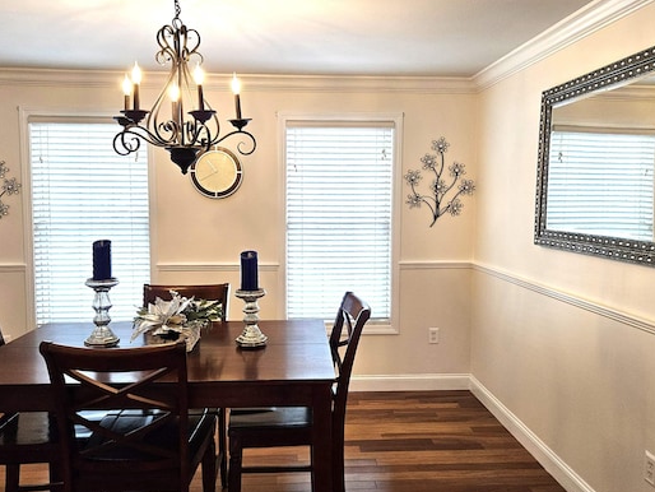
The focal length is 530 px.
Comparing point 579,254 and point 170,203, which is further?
point 170,203

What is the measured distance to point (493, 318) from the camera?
145 inches

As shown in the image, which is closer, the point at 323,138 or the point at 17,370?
the point at 17,370

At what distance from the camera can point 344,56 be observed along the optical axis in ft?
10.9

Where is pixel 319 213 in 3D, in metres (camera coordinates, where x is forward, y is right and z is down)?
(3.97, -0.06, -0.24)

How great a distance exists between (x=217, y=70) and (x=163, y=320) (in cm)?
213

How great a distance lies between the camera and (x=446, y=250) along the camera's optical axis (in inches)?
159

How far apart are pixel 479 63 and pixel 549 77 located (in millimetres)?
673

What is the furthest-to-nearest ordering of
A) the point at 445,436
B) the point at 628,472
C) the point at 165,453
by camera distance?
1. the point at 445,436
2. the point at 628,472
3. the point at 165,453

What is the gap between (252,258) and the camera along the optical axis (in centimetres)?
228

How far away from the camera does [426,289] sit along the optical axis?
13.3 ft

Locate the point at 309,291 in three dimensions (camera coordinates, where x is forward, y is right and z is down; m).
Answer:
(4.00, -0.14, 0.34)

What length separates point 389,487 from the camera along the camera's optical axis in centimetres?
272

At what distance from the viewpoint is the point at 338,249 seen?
401 cm

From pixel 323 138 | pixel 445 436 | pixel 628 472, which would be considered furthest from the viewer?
pixel 323 138

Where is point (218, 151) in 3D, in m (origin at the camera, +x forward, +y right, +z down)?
(3.81, -0.78, -0.68)

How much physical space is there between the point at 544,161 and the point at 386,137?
1.32m

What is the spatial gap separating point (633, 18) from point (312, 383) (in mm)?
1974

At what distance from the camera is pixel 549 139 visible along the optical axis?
2.86m

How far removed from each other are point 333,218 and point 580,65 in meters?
1.94

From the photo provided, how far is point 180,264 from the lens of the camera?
3.88 metres

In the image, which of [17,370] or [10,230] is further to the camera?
[10,230]

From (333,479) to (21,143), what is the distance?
3.11 metres
